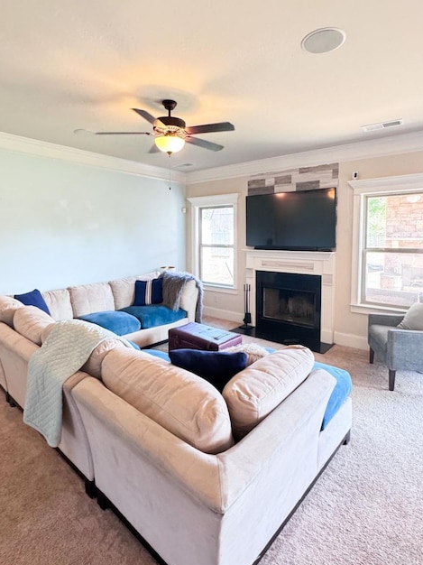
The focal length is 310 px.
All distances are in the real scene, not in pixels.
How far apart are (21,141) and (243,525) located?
4258mm

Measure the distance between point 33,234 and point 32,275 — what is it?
532 millimetres

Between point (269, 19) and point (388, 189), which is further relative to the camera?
point (388, 189)

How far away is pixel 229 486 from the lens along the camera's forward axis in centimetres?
103

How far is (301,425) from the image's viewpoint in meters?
1.46

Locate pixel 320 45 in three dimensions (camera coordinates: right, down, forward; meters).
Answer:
(0.67, -1.46, 1.73)

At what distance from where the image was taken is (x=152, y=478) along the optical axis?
1.29 m

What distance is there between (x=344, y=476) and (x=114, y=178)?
14.7 ft

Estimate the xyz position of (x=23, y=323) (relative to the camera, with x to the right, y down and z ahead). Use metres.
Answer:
(-1.42, 0.29, 2.37)

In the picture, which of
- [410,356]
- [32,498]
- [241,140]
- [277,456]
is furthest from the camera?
[241,140]

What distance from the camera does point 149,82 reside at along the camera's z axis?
2192 millimetres

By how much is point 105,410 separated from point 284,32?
2.19m

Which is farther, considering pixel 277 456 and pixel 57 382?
pixel 57 382

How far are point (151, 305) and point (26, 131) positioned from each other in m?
2.67

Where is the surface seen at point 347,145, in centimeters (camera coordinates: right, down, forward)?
(178, -180, 381)

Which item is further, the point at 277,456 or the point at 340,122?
the point at 340,122

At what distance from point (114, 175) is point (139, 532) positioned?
4320 millimetres

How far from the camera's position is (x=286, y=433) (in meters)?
1.34

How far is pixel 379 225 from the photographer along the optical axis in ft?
12.7

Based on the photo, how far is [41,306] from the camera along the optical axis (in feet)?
11.5

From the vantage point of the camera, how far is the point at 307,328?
15.1 feet

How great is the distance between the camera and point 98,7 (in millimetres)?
1452

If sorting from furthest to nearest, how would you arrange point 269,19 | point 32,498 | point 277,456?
point 32,498, point 269,19, point 277,456
